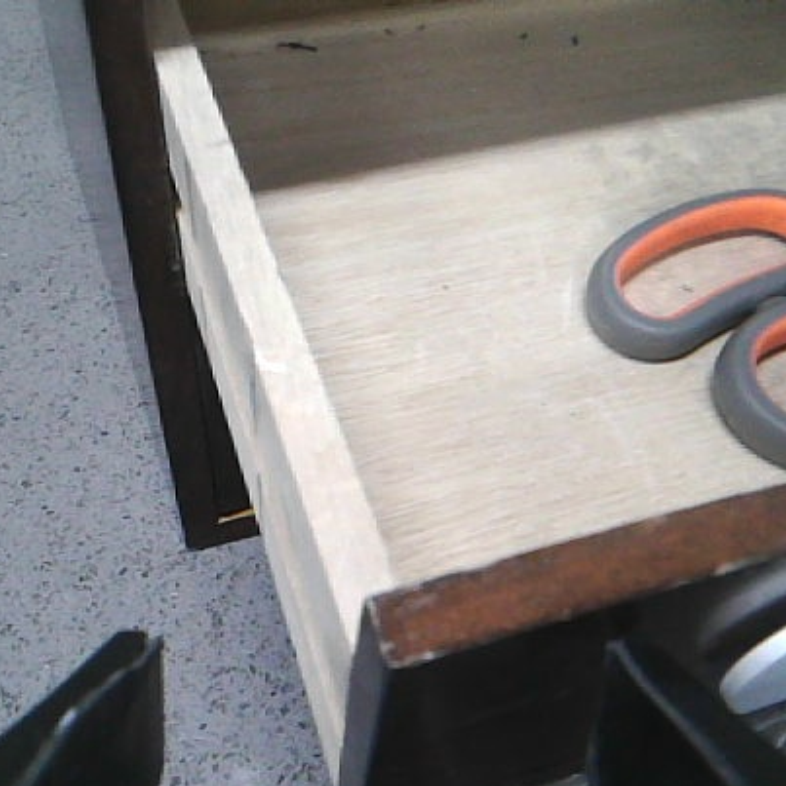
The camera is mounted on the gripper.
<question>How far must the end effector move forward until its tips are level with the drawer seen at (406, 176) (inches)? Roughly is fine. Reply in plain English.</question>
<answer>The drawer lies ahead of the gripper tips, along the gripper axis, by 7 in.</answer>
